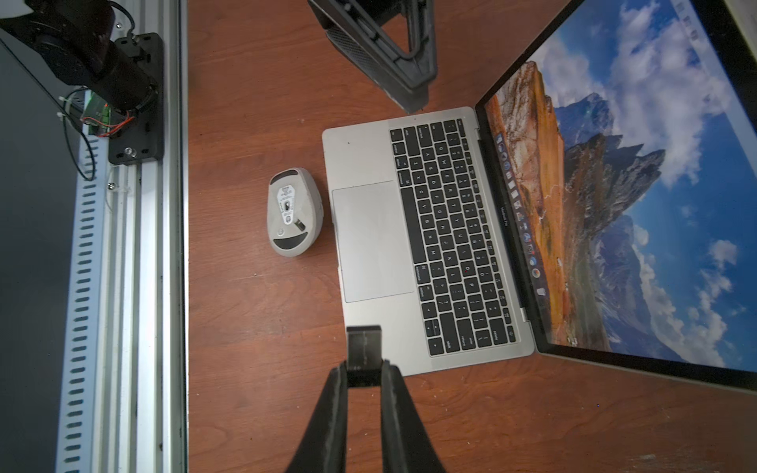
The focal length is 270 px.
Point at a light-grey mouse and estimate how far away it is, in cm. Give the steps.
Pixel: (295, 205)
Edges: (295, 168), (295, 256)
Apparent span = 256 - 168 = 88 px
Real span ≈ 10.0 cm
Depth = focal length × real span / apparent span = 270 × 10.0 / 88 = 30.7 cm
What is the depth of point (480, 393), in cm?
30.6
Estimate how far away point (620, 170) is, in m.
0.209
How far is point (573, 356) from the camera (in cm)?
26.1
